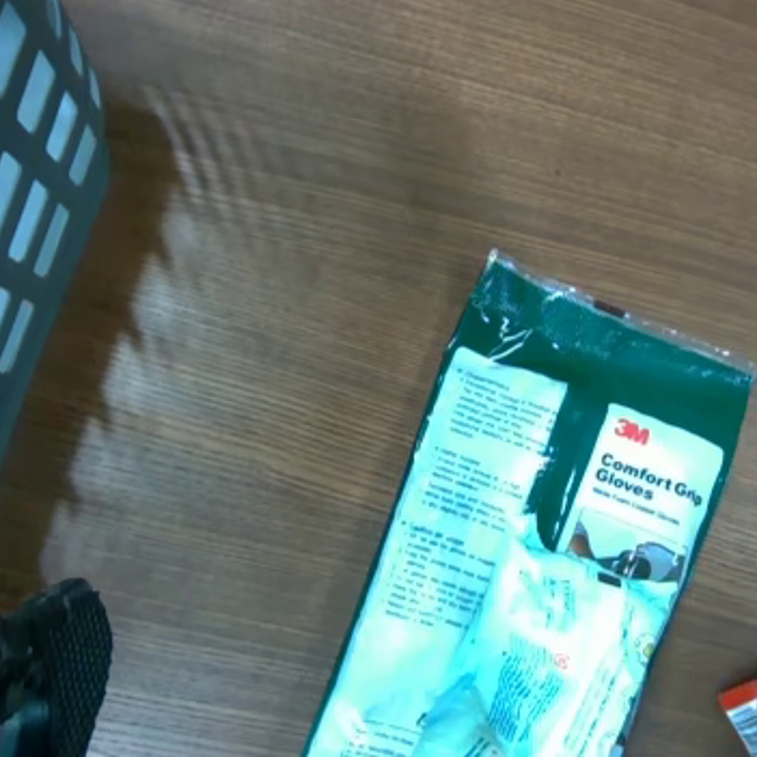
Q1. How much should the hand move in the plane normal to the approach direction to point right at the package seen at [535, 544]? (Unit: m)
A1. right 0.024; down 0.109

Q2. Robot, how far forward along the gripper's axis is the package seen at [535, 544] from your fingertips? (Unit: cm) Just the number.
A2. 14.5

